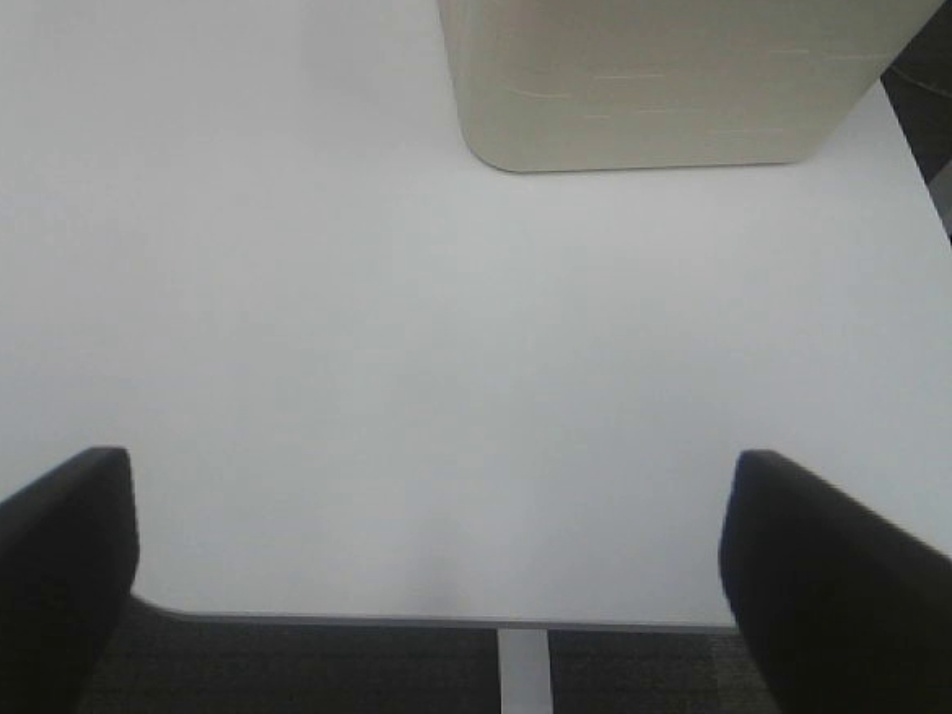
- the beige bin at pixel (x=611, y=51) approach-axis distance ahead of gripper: 28.7 centimetres.
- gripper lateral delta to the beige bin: Right: 8.8 centimetres.
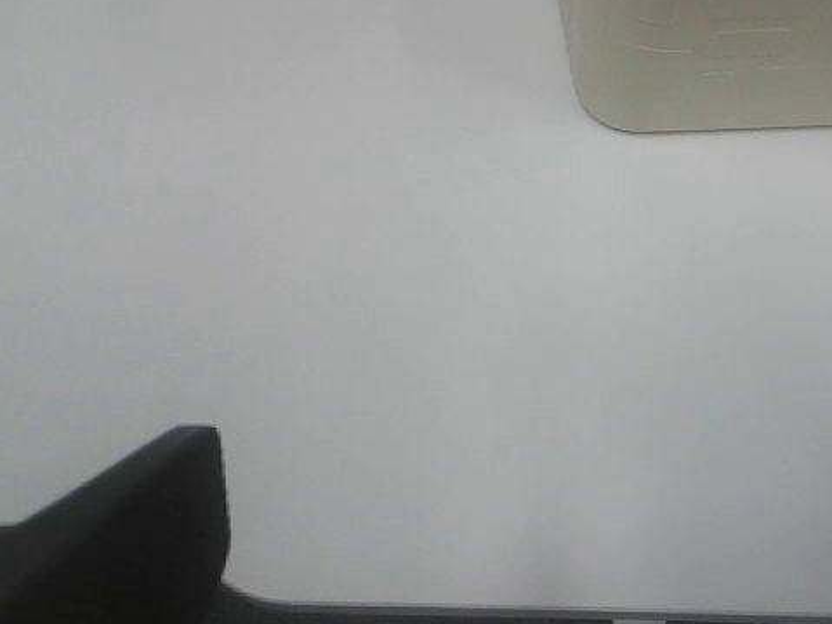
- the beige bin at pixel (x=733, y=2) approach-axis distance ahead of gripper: 28.7 centimetres.
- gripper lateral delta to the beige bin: Right: 8.8 centimetres.
